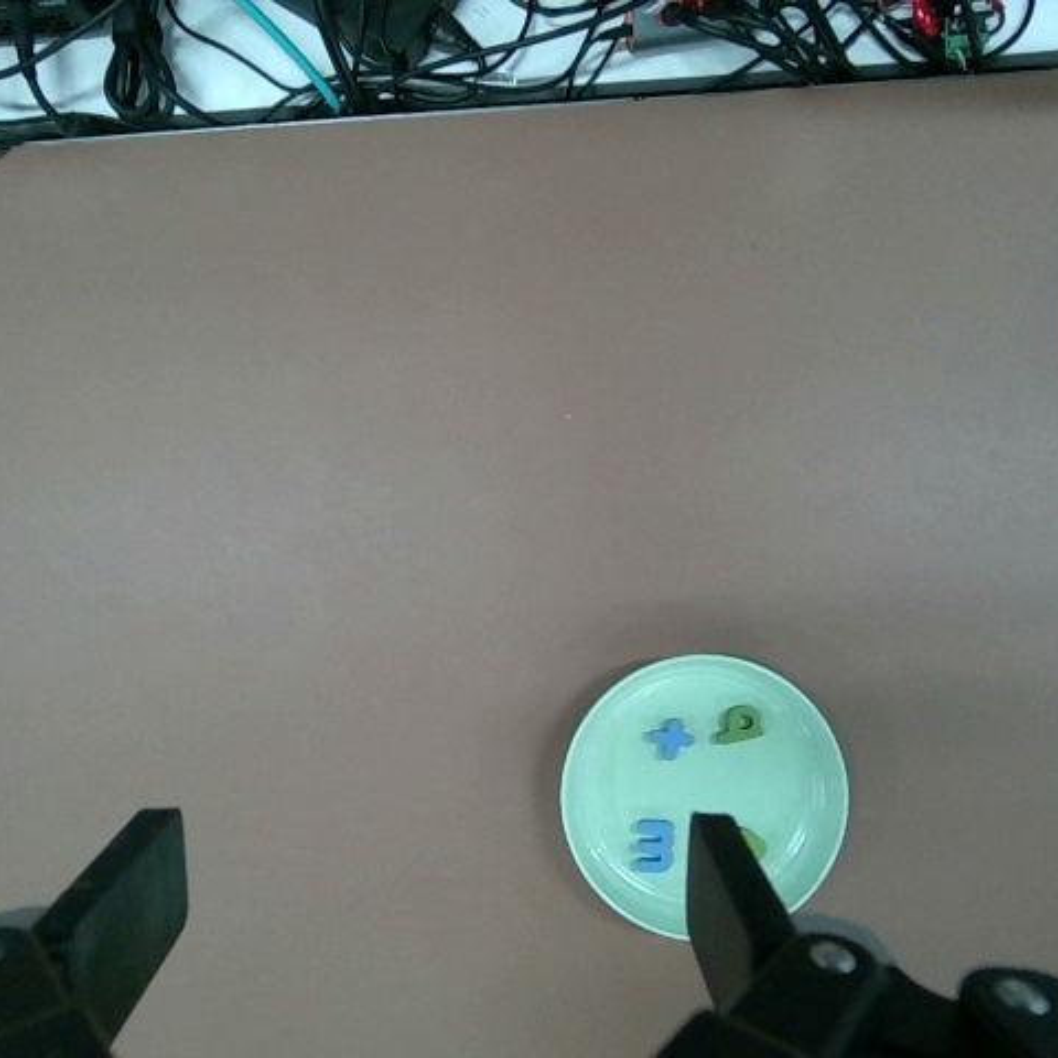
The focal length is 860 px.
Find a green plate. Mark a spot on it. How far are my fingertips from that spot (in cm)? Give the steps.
Where the fingertips would meet: at (436, 861), depth ≈ 16.4 cm
Green plate: at (699, 732), depth ≈ 61.9 cm
Ahead = object depth − fingertip depth = 61.9 − 16.4 = 45.5 cm
Right of the fingertips ≈ 16.3 cm
Down from the fingertips ≈ 7.9 cm
Distance = √(ahead² + right² + down²) = √(45.5² + 16.3² + 7.9²) = 49.0 cm
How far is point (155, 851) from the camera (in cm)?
13.7
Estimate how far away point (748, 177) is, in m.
0.64
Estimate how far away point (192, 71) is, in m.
0.65
